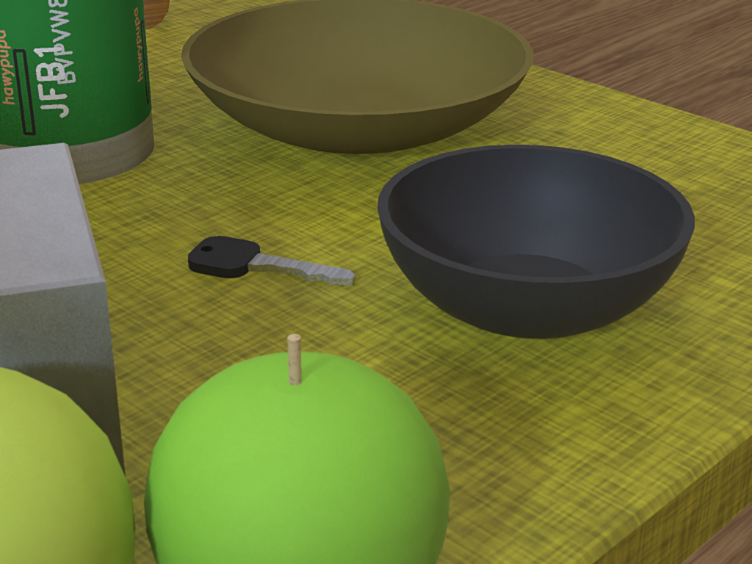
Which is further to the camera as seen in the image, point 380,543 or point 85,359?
point 85,359

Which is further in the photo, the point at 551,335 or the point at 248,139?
the point at 248,139

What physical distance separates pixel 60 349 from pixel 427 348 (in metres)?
0.12

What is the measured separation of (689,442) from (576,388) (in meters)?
0.04

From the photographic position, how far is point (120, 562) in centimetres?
25.0

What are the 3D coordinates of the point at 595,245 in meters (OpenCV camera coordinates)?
(0.069, -0.011, 0.418)

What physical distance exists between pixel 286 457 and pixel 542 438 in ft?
0.37

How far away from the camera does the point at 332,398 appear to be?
25.7cm

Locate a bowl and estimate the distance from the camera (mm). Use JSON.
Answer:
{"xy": [534, 236], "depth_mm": 425}

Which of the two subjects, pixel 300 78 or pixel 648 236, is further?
pixel 300 78

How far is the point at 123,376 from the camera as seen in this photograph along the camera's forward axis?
366 mm

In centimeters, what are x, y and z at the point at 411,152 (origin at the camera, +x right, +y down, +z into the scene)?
(1.3, -4.9, 50.3)

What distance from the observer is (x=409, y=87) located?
1.807ft

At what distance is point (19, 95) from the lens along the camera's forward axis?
1.497ft

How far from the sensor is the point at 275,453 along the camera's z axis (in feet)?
0.81

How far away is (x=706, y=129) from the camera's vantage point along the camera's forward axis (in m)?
0.53

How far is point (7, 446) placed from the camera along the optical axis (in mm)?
237
